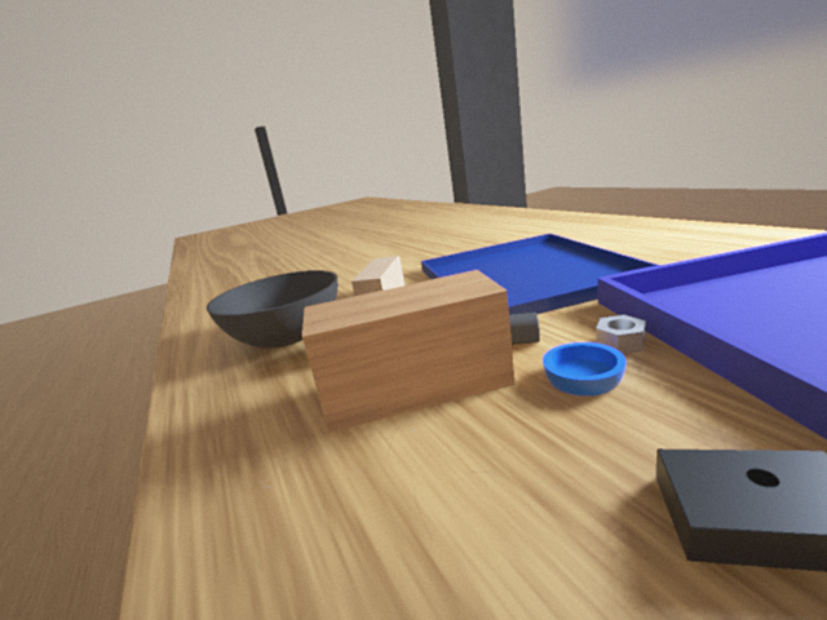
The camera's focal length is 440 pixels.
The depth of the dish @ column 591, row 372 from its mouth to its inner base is 0.01 m.
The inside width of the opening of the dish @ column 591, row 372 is 0.04 m.
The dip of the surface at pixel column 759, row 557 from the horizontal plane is 90°.
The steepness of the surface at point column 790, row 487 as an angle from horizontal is 0°.
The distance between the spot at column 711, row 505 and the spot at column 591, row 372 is 0.14 m.
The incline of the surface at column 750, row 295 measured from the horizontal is 0°.
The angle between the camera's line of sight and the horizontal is 21°.
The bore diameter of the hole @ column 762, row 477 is 0.01 m.
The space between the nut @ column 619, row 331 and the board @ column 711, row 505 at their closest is 0.13 m.
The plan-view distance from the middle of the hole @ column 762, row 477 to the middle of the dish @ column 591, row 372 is 0.13 m.
